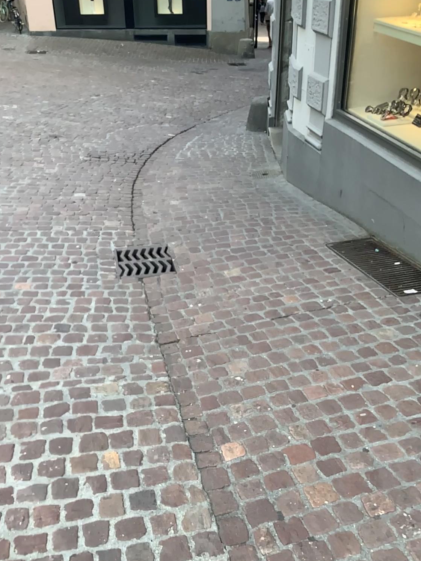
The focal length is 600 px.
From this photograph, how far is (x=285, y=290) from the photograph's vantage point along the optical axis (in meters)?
3.51

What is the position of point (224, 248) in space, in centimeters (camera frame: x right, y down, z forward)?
(9, -22, 418)

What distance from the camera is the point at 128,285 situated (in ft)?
12.1

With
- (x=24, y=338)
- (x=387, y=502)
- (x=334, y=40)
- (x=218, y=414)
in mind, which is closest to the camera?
(x=387, y=502)

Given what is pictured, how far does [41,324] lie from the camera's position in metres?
3.16

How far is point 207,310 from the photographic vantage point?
11.0ft

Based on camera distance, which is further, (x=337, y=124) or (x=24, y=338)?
(x=337, y=124)

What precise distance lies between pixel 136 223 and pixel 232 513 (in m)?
2.99

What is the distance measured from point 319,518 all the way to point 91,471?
81 centimetres

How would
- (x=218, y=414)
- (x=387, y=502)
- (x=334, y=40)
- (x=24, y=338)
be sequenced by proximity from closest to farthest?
(x=387, y=502), (x=218, y=414), (x=24, y=338), (x=334, y=40)

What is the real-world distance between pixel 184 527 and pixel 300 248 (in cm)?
251

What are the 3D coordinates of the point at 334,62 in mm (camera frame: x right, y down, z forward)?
(895, -1579, 4460)

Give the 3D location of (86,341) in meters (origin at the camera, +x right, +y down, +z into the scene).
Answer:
(-0.63, 0.31, 3.02)

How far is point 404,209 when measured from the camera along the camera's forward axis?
12.4ft

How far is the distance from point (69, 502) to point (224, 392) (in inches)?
33.8

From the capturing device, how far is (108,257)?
13.3 ft

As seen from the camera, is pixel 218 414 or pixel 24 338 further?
pixel 24 338

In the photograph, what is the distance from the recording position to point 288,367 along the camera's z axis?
2.77 m

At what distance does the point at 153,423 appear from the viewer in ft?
7.98

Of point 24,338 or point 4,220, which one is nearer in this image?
point 24,338

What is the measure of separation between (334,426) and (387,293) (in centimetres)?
129

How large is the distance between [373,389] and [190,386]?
79 cm

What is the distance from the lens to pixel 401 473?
2.10 m
